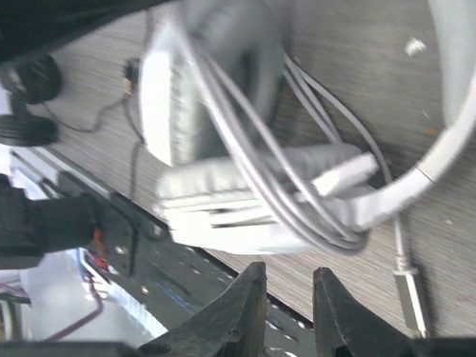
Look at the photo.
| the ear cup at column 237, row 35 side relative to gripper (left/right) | Left |
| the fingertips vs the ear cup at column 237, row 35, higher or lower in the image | Lower |
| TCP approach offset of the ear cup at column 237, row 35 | 5.3 inches |
